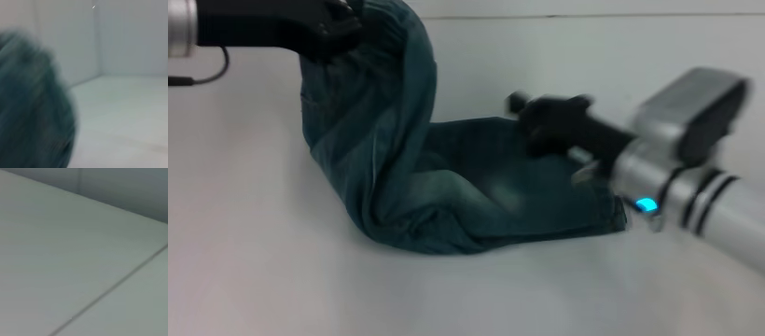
the point at (160, 256) distance to camera: 0.810 metres.
distant one of the point at (23, 202), the point at (109, 277): The point at (23, 202).
camera-to-point at (138, 290) distance: 0.713 metres.
the point at (23, 191) compared to the point at (132, 275), nearer: The point at (132, 275).
direct distance the point at (23, 202)–the point at (23, 191): 0.059 metres.
distance from camera to the point at (80, 177): 1.045 metres.
line length the point at (109, 277) to the point at (160, 256): 0.117 metres.
